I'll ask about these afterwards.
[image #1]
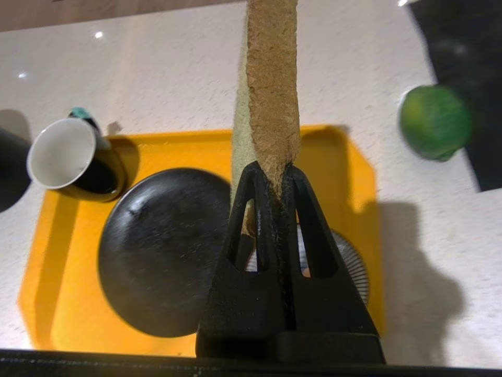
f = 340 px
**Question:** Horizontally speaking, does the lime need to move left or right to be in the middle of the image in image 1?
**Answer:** left

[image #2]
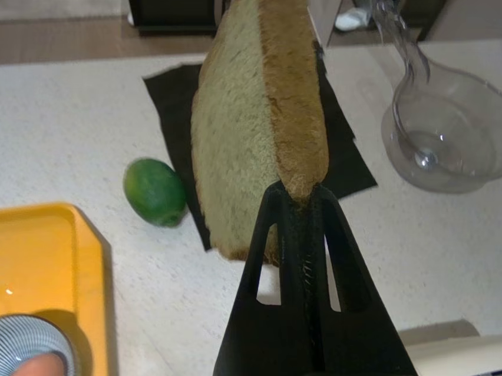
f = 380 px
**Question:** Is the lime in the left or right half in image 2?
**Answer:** left

